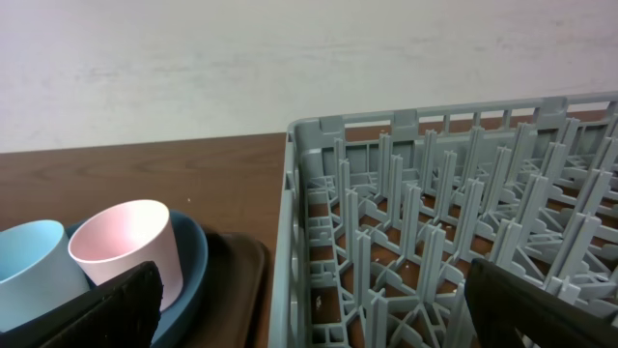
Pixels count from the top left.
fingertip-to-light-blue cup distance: 240 millimetres
